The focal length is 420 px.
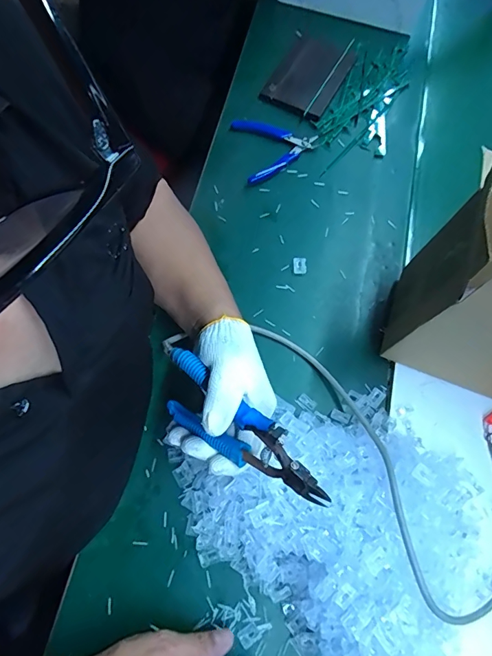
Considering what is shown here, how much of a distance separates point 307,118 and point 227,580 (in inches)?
23.48

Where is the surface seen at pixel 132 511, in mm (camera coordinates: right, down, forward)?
(-120, 196, 448)

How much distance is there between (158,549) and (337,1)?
0.807 metres

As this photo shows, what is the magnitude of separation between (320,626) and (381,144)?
603 millimetres

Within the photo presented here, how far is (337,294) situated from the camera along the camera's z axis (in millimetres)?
540

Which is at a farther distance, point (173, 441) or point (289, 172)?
point (289, 172)

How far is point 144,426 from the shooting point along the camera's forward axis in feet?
1.553

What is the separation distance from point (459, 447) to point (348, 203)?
0.339m

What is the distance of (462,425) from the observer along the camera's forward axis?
48.7 centimetres

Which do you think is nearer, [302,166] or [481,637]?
[481,637]

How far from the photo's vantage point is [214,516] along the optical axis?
44.2 cm

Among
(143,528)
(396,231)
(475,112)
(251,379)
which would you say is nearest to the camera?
(251,379)

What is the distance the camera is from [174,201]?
1.632 ft

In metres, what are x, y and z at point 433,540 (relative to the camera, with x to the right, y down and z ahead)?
(0.179, 0.203, 0.402)

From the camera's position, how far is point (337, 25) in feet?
2.223

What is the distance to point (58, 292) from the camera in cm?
26.8

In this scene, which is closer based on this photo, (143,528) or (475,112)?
(143,528)

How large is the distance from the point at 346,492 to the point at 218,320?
0.689 feet

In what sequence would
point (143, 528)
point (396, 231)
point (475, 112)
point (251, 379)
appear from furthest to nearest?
point (475, 112)
point (396, 231)
point (143, 528)
point (251, 379)

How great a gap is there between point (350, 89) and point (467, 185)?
0.478 metres

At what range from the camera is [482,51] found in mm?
798

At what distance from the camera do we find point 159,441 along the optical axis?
0.468 metres

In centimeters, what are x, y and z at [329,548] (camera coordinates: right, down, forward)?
(7.7, 20.4, 39.0)
